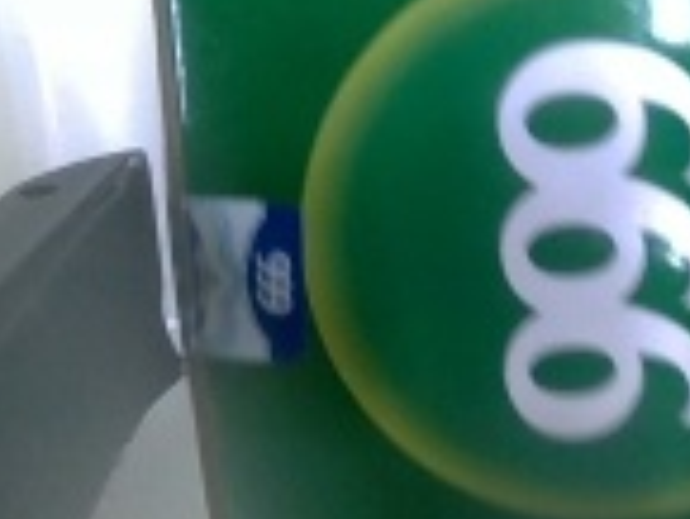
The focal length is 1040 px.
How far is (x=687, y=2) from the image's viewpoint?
7.1 cm

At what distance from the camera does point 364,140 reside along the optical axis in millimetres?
79

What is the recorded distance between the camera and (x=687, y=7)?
7.1cm

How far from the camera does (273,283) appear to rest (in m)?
0.085

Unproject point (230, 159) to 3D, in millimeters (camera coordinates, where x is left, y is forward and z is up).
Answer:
(9, 82, 8)

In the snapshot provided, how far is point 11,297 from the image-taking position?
0.257 feet

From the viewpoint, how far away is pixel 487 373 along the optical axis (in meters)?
0.083

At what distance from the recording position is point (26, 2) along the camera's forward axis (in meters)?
0.174

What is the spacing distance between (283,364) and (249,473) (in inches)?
0.42

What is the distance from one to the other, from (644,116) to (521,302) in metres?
0.017

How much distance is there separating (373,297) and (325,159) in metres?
0.012

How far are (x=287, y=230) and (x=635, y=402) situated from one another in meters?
0.031

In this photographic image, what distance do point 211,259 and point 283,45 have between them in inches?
0.72

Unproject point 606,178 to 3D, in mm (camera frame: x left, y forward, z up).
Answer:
(-20, 76, 6)

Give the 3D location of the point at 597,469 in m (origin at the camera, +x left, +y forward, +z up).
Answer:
(-0.021, 0.084, -0.017)

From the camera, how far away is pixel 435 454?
86 mm

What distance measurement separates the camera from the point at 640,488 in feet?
0.275

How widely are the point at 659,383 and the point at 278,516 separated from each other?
1.33 inches
